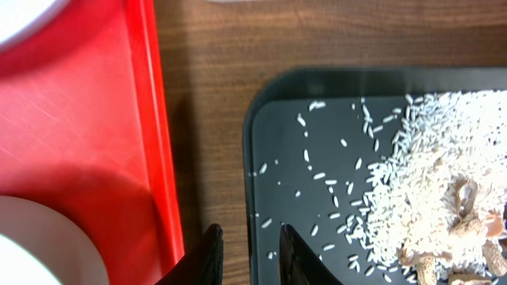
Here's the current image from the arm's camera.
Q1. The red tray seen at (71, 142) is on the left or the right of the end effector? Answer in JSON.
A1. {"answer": "left"}

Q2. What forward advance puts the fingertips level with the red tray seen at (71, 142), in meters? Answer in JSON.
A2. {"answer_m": 0.037}

